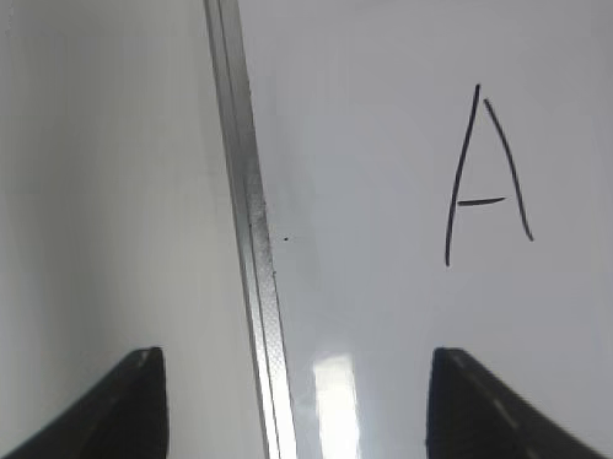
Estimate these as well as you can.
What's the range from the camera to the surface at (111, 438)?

87 mm

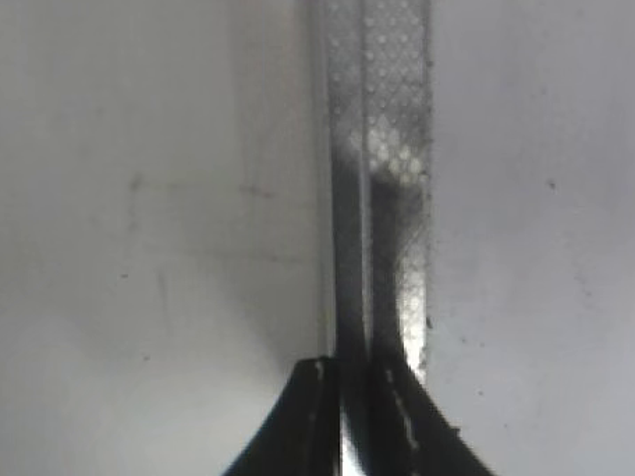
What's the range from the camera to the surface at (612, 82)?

106 mm

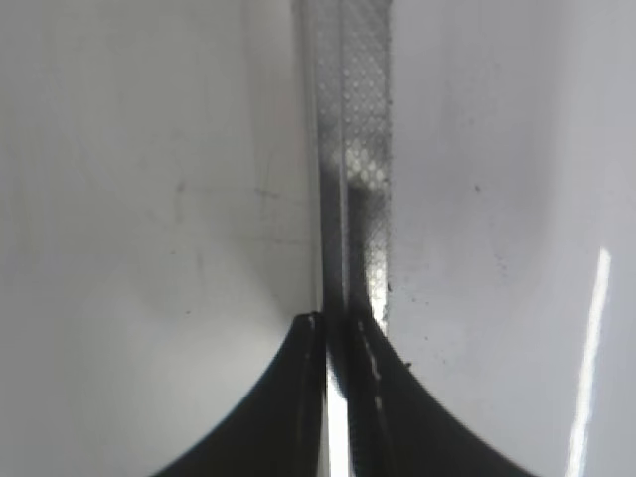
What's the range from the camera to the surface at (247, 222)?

111 mm

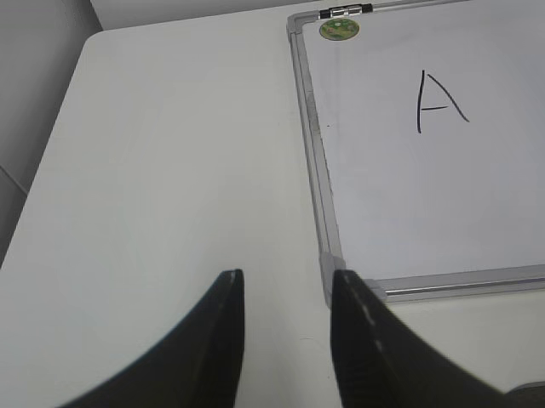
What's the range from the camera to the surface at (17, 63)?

549 mm

